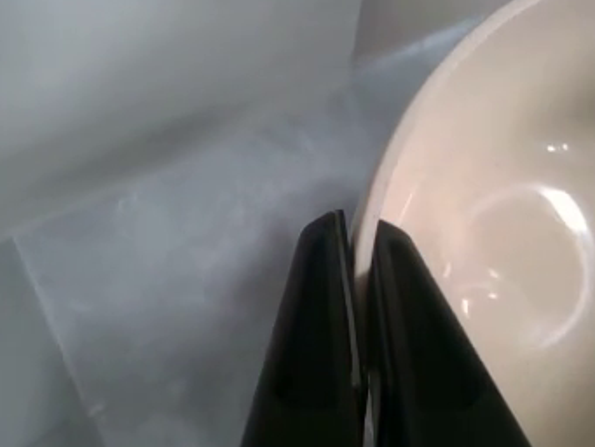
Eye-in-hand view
The estimated depth of the point at (524, 262) from the camera is 16 centimetres.
Out of the point at (510, 302) and the point at (11, 142), closest to the camera is the point at (510, 302).
From where the picture was taken, the point at (191, 149) is about 58 centimetres away.
The point at (196, 404) lies at roughly 71 centimetres from the camera.
In camera coordinates, the point at (451, 180) has a depth of 15 centimetres.
Looking through the camera, the point at (496, 145) is about 15 centimetres away.
